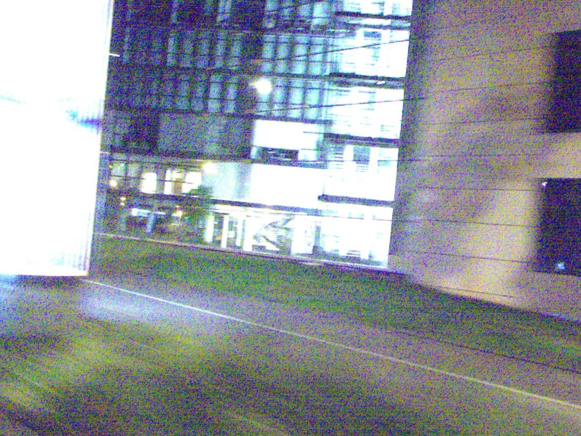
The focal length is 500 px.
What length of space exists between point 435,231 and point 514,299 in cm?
278

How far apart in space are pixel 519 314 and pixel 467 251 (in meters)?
2.87

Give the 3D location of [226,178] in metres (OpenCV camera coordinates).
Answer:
(-5.10, -3.07, 42.87)

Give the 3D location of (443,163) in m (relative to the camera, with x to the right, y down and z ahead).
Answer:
(4.16, -1.44, 13.37)

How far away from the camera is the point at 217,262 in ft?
42.6

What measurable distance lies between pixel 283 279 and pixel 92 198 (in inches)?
210

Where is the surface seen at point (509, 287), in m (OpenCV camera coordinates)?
(5.46, 1.65, 11.88)

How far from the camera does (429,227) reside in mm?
13448

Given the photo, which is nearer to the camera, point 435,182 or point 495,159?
point 495,159

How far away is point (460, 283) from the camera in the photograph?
12701 millimetres

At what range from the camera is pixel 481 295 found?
1231 cm

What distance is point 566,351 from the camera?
6.87 metres

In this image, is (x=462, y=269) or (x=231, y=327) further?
(x=462, y=269)

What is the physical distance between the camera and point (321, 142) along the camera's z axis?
29.4m

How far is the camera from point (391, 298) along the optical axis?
9.56 m

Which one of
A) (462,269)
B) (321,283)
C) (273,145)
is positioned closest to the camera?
(321,283)

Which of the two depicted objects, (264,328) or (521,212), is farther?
(521,212)

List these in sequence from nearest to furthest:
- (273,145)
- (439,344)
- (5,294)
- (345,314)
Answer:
(5,294)
(439,344)
(345,314)
(273,145)

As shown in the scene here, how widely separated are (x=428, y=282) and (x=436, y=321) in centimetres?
519

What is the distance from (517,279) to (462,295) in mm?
1401

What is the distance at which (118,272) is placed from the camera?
1304 centimetres

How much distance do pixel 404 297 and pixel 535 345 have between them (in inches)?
120

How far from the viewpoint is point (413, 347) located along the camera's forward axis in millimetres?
7118
